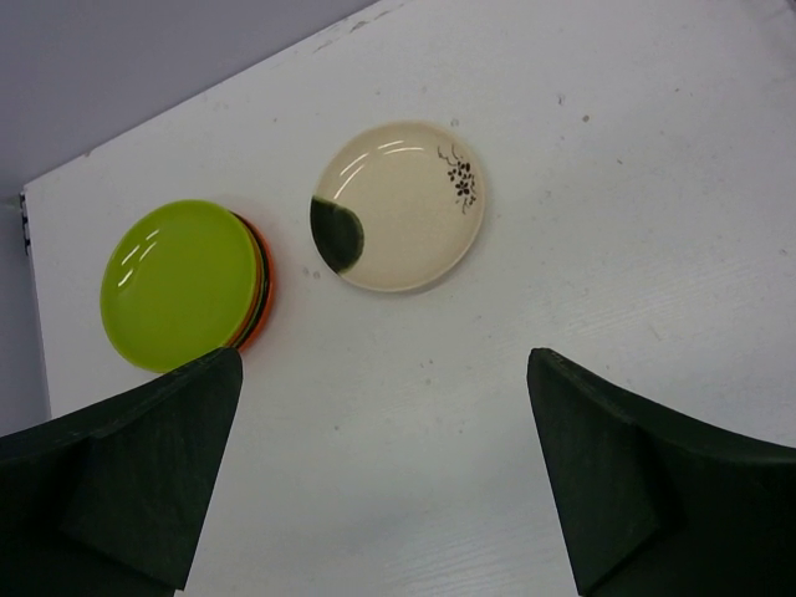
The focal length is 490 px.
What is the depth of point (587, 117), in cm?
39.0
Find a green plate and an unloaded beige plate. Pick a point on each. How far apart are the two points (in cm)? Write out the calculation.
Green plate: pixel (180, 273), depth ≈ 43.3 cm
Unloaded beige plate: pixel (396, 214), depth ≈ 41.8 cm
Offset across the image ≈ 19.9 cm
Depth offset = 43.3 - 41.8 = 1.5 cm
Straight-line distance = sqrt(offset across the image^2 + depth offset^2) = sqrt(19.9^2 + 1.5^2) = 20.0 cm
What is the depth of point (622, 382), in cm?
34.7
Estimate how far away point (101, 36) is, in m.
0.42
